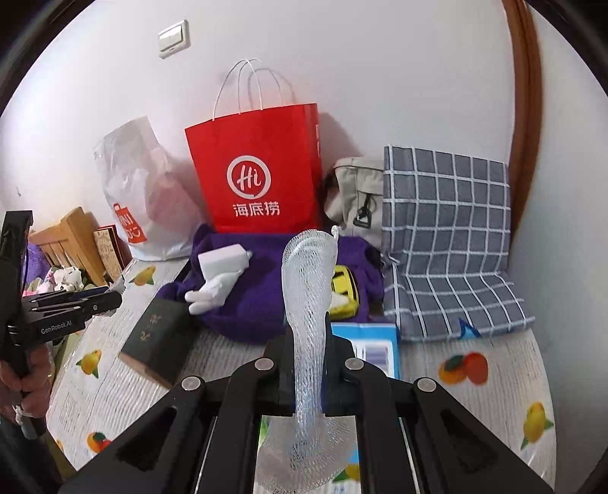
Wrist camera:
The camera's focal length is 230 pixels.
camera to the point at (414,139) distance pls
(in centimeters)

Around 41.2 cm.

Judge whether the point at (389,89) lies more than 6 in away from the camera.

yes

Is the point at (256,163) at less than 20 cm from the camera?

no

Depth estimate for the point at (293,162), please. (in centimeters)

It's roughly 36.6 cm from the lens.

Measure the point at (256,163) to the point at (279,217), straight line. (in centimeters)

It's about 11.3 cm.

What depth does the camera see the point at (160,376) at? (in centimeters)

Roughly 23.0 cm from the viewpoint.

